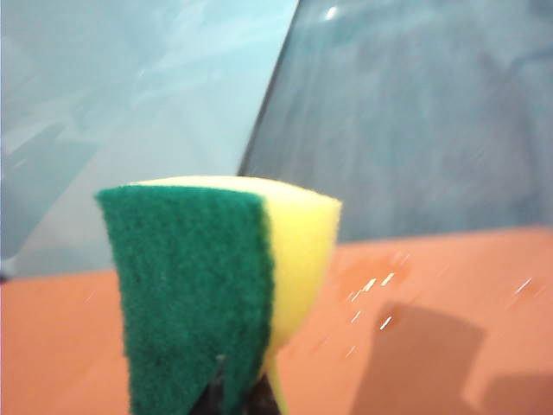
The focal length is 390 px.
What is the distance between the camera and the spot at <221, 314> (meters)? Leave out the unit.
0.098
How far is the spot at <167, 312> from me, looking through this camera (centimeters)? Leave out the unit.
11.0
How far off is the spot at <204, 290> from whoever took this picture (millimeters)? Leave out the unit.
101
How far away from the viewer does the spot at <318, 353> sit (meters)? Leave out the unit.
0.335
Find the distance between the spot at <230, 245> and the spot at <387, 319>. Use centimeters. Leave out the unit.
27.7
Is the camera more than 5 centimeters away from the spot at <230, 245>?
yes
